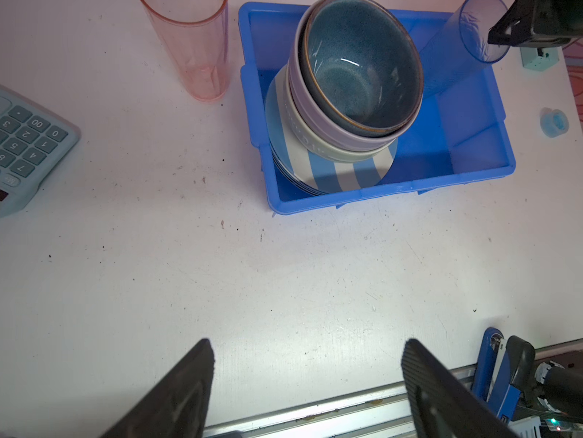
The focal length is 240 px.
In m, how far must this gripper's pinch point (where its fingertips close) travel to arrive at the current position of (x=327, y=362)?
0.293

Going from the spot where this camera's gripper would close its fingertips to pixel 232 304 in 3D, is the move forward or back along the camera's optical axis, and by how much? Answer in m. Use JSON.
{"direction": "forward", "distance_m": 0.244}

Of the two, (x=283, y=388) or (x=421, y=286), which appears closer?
(x=283, y=388)

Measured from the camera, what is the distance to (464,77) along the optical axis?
1.154 ft

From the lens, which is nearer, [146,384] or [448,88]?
[146,384]

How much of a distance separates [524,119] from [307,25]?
0.536 m

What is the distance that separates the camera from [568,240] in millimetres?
452

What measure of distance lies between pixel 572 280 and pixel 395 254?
38.9 centimetres

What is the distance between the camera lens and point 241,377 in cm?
32.9

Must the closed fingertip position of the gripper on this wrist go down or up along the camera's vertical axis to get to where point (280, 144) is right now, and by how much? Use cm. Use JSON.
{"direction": "up", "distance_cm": 14.2}

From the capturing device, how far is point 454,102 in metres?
0.401

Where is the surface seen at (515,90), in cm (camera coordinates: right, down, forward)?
(47.8, -25.5, 48.3)

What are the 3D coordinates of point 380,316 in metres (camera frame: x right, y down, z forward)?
(0.139, 0.140, 0.369)

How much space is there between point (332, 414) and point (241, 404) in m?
0.125

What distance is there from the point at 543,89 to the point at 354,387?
69.6 centimetres

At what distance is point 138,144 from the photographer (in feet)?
1.140

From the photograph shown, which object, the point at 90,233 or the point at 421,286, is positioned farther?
the point at 421,286

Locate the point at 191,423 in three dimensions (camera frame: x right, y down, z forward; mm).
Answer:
(-32, 62, 83)

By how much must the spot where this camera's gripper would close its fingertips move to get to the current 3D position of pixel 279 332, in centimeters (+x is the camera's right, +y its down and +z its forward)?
(-2.1, 9.7, 24.9)

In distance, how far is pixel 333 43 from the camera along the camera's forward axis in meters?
0.278

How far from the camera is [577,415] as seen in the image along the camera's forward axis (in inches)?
12.72

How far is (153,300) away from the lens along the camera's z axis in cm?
32.5

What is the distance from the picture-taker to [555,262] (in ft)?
1.440

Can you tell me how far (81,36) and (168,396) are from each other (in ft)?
1.554

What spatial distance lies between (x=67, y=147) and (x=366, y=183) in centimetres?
38.4
